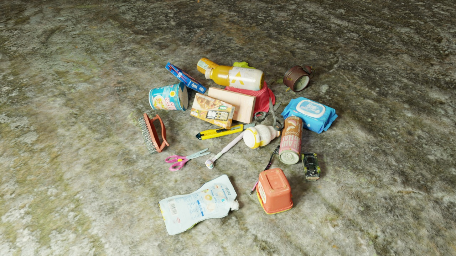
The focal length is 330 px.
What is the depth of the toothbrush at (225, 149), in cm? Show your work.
Edge pixels: (206, 167), (243, 131)
Actual size parallel to the image plane: about 14.9 cm
Apparent size = sqrt((243 - 206)^2 + (167 - 131)^2) = 52 px
Depth = focal length * actual size / apparent size = 330 * 14.9 / 52 = 94.6 cm
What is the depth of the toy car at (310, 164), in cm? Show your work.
Edge pixels: (308, 152), (314, 180)
Actual size parallel to the image plane: about 7.8 cm
Apparent size = sqrt((314 - 308)^2 + (180 - 152)^2) = 29 px
Depth = focal length * actual size / apparent size = 330 * 7.8 / 29 = 88.8 cm
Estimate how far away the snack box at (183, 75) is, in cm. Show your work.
Edge pixels: (166, 64), (204, 92)
Actual size parallel to the image plane: about 16.9 cm
Apparent size = sqrt((204 - 166)^2 + (92 - 64)^2) = 47 px
Depth = focal length * actual size / apparent size = 330 * 16.9 / 47 = 118.7 cm
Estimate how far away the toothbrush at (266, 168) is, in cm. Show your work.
Edge pixels: (279, 145), (251, 194)
Actual size parallel to the image plane: about 15.2 cm
Apparent size = sqrt((279 - 251)^2 + (194 - 145)^2) = 56 px
Depth = focal length * actual size / apparent size = 330 * 15.2 / 56 = 89.6 cm
